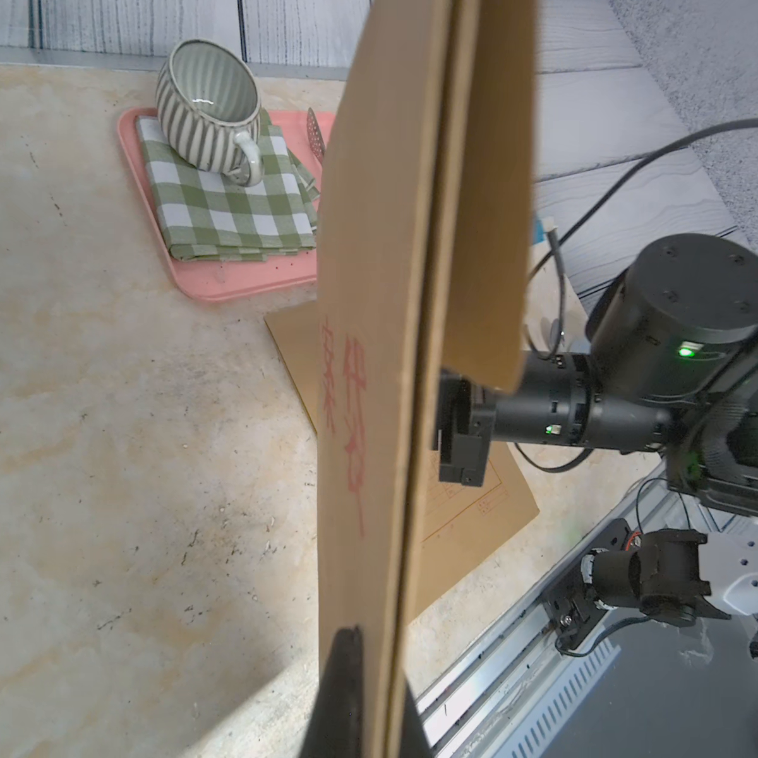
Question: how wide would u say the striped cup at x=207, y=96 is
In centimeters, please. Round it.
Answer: I'd estimate 10cm.

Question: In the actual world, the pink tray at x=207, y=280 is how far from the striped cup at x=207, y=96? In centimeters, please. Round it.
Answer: roughly 18cm

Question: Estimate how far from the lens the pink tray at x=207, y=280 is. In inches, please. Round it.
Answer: It's roughly 17in from the lens.

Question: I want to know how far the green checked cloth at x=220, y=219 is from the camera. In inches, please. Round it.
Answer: About 18in.

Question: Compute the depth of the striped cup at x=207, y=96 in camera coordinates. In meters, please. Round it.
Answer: Somewhere near 0.43m.

